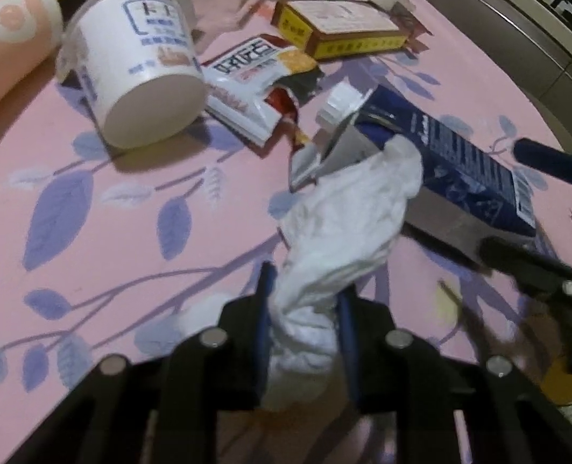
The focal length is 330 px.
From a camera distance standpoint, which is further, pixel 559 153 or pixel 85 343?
pixel 559 153

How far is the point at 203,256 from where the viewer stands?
137 mm

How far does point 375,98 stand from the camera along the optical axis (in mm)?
136

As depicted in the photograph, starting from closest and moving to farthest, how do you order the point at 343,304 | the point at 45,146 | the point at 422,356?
the point at 422,356
the point at 343,304
the point at 45,146

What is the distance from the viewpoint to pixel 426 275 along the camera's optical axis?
0.550ft

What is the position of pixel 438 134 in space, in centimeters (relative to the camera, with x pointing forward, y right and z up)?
(13.9, 7.2, 4.5)

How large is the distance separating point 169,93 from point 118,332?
0.10 meters

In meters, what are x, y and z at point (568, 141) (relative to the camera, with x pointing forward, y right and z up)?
(0.417, 0.503, 0.149)

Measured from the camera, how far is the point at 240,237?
5.73 inches

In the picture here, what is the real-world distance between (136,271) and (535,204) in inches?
11.97

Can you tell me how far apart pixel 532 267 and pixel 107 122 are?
7.27 inches

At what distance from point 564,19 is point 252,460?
0.95 m

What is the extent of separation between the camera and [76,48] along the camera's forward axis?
11.1 cm

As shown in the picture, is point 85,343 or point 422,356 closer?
point 422,356

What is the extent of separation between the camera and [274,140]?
6.85 inches

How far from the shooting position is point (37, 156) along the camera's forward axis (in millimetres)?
128

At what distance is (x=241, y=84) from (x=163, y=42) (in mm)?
58

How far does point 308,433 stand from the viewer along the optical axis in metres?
0.12

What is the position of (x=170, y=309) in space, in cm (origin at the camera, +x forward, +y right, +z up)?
(12.4, -4.6, -3.1)

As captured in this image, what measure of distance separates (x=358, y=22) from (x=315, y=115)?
11.0 centimetres

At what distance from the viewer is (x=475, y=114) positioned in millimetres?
262

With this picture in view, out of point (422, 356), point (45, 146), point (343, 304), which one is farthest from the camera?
point (45, 146)
